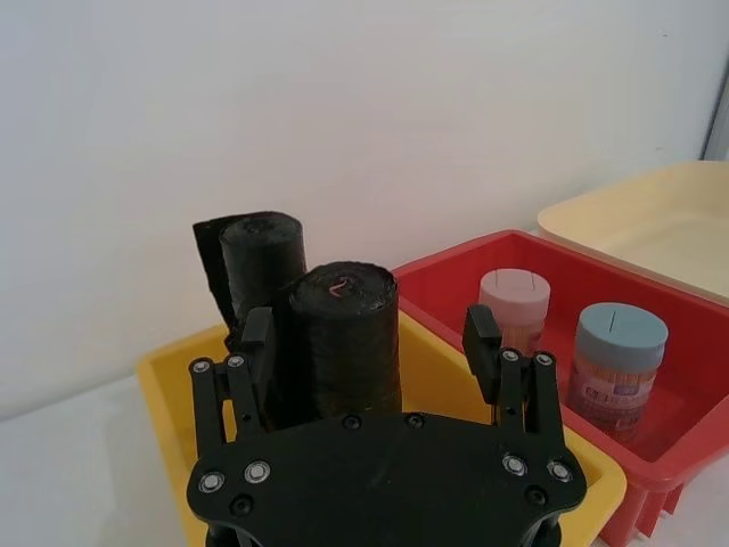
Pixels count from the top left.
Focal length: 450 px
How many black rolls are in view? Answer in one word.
Two

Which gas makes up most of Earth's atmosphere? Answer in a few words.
Nitrogen

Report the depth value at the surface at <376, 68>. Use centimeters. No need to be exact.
41 cm

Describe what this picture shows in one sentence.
A black gripper reaches over a yellow bin holding black rolls, beside a red bin with lidded containers and a cream-coloured bin, against a white wall.

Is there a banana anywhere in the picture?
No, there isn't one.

